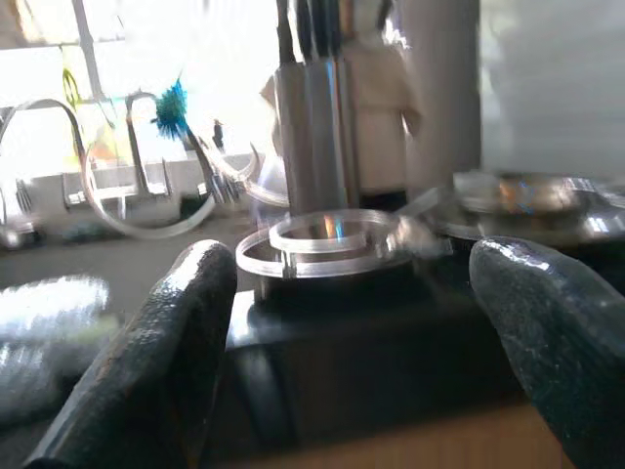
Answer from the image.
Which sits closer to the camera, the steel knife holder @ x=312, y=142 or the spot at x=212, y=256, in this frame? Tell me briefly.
The spot at x=212, y=256 is in front.
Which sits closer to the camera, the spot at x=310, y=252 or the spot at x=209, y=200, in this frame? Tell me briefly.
The spot at x=310, y=252 is in front.
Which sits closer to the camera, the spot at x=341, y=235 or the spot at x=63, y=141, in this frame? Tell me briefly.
The spot at x=341, y=235 is in front.
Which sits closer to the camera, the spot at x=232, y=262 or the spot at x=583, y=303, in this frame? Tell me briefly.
The spot at x=583, y=303 is in front.
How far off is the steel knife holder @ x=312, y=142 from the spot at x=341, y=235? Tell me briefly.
~20.5 centimeters
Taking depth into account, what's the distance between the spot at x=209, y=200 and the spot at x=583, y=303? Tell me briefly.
Roughly 73.8 centimeters.
